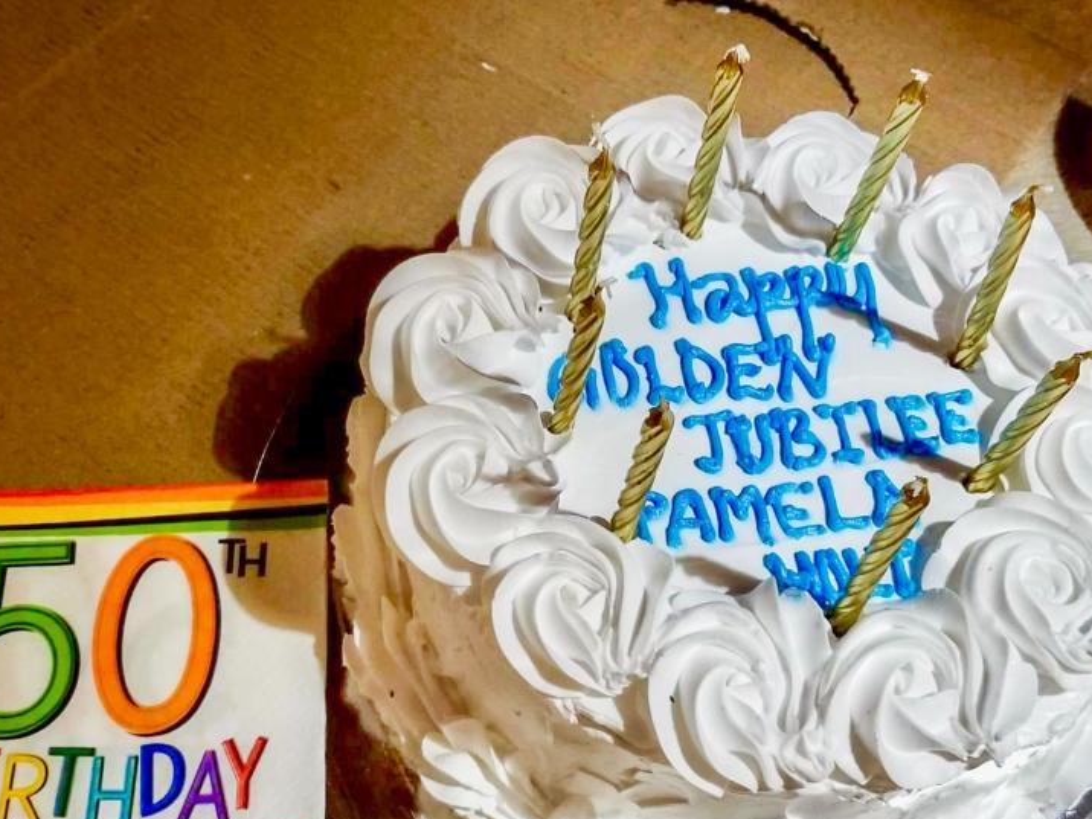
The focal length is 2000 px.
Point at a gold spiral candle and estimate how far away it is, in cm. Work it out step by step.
Location: (713, 139)
Edge pixels: (688, 235), (738, 44)
Size in the image = sqrt((738 - 688)^2 + (235 - 44)^2) = 197 px
Actual size: about 5.0 cm
Distance from the camera = focal length * actual size / size in the image = 2000 * 5.0 / 197 = 50.8 cm
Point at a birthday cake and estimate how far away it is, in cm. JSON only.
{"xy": [754, 536], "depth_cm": 49.0}
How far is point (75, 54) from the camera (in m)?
0.689
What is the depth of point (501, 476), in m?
0.483
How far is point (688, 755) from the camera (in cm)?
46.4
